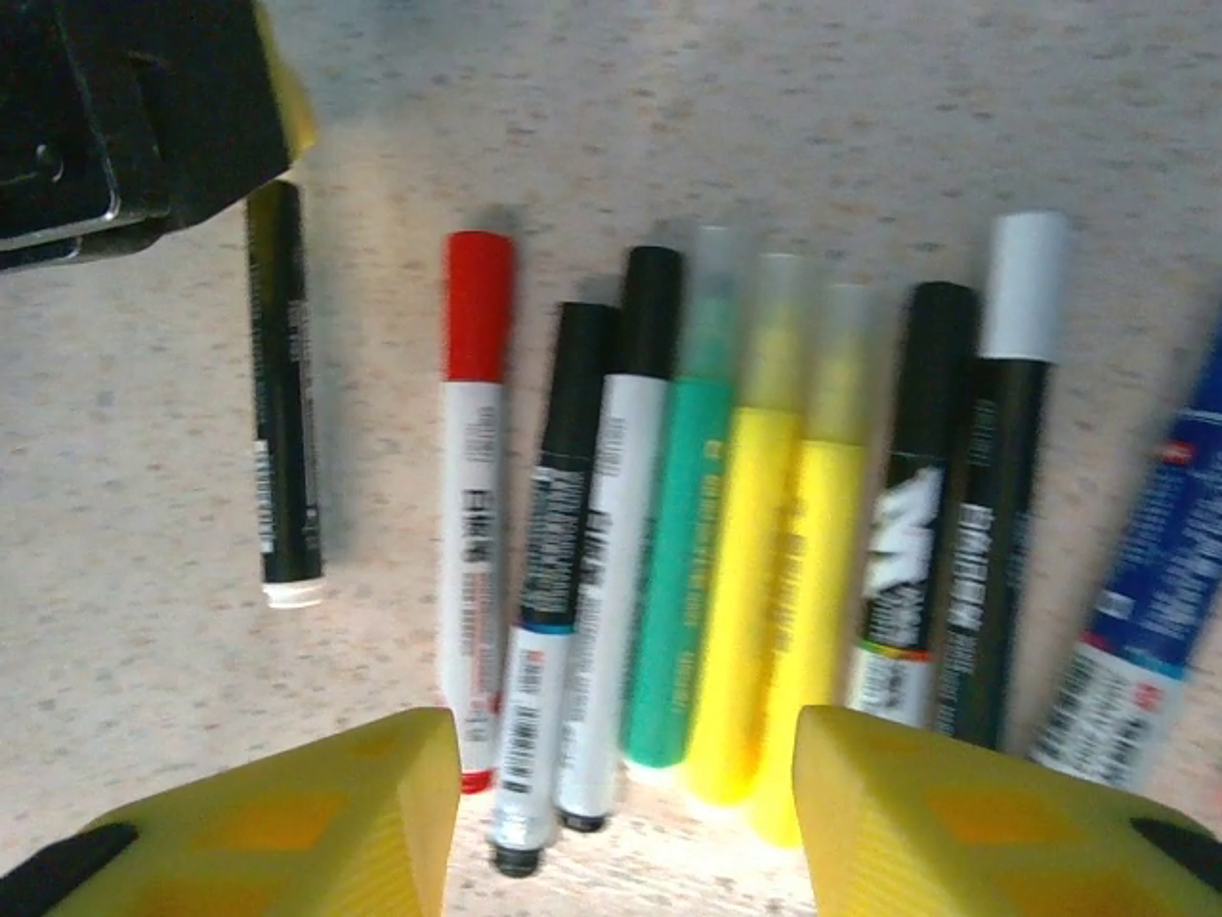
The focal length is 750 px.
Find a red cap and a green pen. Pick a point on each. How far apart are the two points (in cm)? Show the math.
Red cap: pixel (478, 256), depth ~ 19.0 cm
Green pen: pixel (701, 390), depth ~ 17.6 cm
Difference in the image plane ~ 6.5 cm
Depth difference = 19.0 - 17.6 = 1.4 cm
Total distance = sqrt(difference in the image plane**2 + depth difference**2) = sqrt(6.5**2 + 1.4**2) = 6.6 cm
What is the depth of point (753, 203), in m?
0.183
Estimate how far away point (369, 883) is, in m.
0.064
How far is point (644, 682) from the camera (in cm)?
18.0
